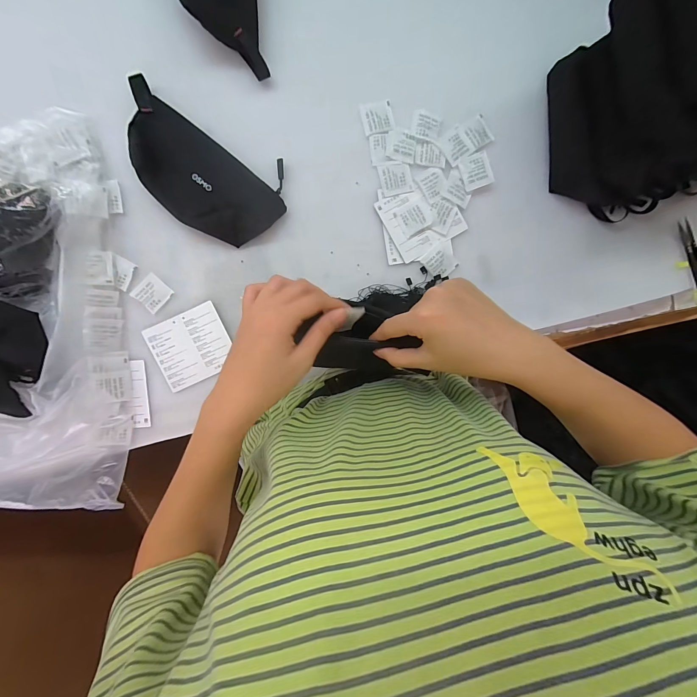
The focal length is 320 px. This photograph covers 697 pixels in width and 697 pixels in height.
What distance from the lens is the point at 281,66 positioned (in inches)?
15.85

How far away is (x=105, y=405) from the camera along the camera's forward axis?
40.6 centimetres

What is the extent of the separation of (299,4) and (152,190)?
28.9cm

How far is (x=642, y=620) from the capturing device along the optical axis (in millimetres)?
146

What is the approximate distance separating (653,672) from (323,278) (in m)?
0.408

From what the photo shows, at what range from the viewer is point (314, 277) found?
0.431 meters

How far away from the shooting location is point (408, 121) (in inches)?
16.38

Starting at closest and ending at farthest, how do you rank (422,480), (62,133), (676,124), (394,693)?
(394,693)
(422,480)
(676,124)
(62,133)

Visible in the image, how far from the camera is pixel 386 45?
0.411m

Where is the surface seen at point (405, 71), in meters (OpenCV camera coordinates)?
(0.074, -0.357, 0.415)

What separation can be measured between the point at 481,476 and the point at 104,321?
17.58 inches

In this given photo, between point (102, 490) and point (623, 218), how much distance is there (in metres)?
0.760

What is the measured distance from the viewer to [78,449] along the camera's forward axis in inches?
15.24

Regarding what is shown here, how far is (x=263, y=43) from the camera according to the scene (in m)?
0.394

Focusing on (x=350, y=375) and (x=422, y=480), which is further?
(x=350, y=375)

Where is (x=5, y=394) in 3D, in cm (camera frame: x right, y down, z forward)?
(-37.6, 5.0, 35.3)

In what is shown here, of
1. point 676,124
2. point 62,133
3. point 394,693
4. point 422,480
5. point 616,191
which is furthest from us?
point 616,191

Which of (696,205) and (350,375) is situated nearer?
(350,375)

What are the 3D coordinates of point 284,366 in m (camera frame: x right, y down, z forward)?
(-0.051, 0.014, 0.256)

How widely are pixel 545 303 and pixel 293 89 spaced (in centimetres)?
44.3

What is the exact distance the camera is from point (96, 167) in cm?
38.9

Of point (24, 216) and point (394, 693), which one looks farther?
point (24, 216)

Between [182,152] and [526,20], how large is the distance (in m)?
0.470
